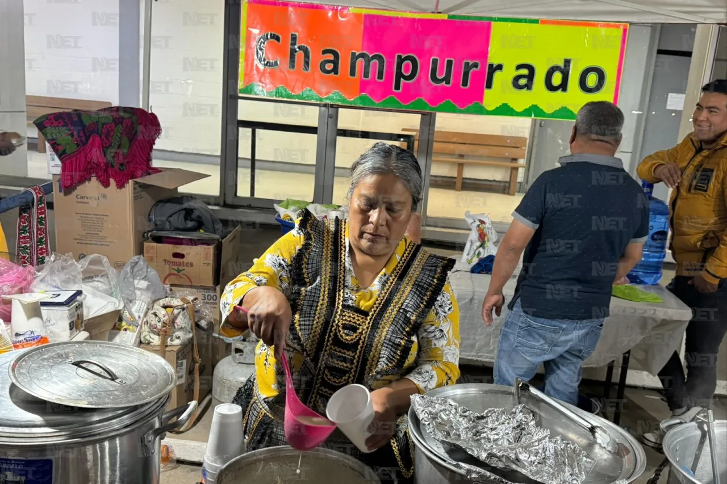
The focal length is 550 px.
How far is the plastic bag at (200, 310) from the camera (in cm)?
299.2
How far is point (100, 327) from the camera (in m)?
2.365
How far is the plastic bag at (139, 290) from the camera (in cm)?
278.9
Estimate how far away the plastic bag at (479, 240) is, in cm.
323.8
